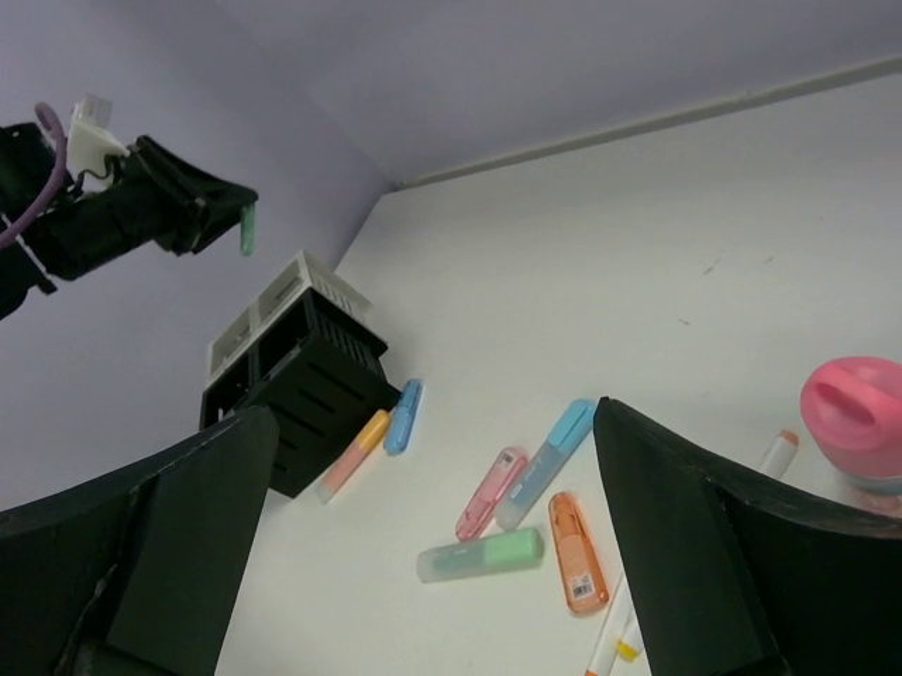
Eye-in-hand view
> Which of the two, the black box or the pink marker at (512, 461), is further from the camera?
The black box is further away.
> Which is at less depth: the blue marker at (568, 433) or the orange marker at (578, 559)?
Pretty sure it's the orange marker.
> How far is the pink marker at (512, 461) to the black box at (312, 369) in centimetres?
approx 22 centimetres
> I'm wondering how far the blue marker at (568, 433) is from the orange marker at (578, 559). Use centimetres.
I get 10 centimetres.
